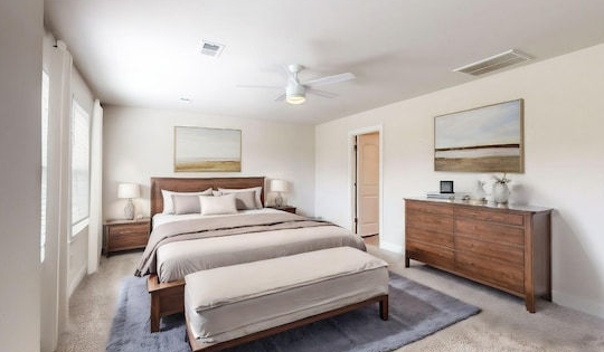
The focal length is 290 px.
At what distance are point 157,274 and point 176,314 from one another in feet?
1.41

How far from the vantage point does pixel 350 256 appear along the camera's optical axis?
2600 millimetres

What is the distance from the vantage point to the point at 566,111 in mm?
2845

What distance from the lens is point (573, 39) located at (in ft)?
8.18

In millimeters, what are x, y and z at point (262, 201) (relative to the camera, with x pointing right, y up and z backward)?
(-803, -510, -5675)

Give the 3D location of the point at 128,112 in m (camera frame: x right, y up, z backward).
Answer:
(-2.90, 1.06, -4.65)

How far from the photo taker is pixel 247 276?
82.6 inches

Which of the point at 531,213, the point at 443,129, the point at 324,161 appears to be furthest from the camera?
the point at 324,161

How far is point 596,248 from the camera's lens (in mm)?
2673

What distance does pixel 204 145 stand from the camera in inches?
205

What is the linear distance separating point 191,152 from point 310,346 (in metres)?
4.01

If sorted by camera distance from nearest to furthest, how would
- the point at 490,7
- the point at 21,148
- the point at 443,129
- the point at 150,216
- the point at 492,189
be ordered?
1. the point at 21,148
2. the point at 490,7
3. the point at 492,189
4. the point at 443,129
5. the point at 150,216

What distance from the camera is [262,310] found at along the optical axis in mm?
1944

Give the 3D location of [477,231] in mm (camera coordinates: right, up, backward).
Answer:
(1881, -601, -3138)

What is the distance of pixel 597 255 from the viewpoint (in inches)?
105

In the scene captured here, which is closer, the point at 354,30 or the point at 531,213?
the point at 354,30

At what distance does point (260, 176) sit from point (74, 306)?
11.8 feet

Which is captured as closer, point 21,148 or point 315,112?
point 21,148

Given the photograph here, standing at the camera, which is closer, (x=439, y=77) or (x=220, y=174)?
(x=439, y=77)

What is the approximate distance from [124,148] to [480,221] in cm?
514

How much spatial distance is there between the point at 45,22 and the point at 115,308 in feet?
8.08

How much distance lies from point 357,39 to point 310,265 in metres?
1.93

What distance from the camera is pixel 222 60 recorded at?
282 cm
